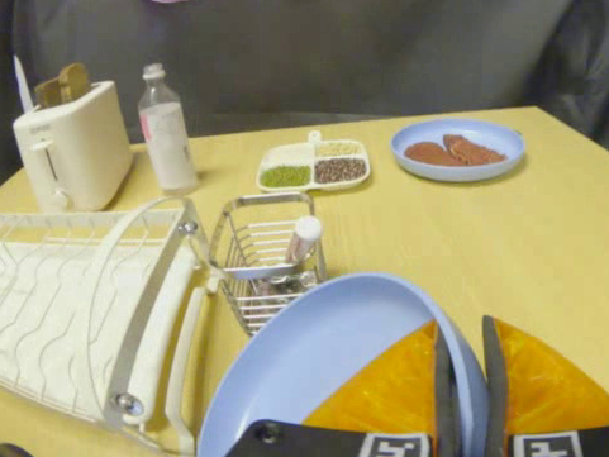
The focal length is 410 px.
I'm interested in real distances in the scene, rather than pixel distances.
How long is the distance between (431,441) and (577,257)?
1.293 feet

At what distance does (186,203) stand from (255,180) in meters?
0.24

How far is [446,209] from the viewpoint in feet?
1.60

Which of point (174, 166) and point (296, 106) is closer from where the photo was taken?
point (174, 166)

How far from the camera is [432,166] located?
532 mm

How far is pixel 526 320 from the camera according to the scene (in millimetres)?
329

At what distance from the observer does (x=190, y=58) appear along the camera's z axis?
813 mm

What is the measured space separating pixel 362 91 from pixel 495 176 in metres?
0.43

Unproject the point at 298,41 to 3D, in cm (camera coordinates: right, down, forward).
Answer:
(-3.9, -42.8, 77.7)

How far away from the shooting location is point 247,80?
836 mm

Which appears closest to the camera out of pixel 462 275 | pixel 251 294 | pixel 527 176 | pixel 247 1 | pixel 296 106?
pixel 251 294

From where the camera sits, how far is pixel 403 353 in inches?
4.93

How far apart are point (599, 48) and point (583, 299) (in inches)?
31.35

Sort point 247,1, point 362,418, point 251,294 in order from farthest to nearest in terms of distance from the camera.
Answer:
point 247,1 > point 251,294 > point 362,418

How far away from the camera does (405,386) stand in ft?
0.35

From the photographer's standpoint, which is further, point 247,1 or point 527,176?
point 247,1

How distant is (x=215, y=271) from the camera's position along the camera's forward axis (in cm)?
30.9

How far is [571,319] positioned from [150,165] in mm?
694

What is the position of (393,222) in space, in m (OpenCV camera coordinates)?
(0.105, -0.009, 0.487)

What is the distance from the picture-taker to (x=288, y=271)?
0.31 m

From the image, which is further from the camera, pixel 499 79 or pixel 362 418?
pixel 499 79

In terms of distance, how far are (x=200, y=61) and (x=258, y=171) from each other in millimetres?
398

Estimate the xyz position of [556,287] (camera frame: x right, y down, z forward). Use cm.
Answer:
(23.7, 7.6, 34.8)
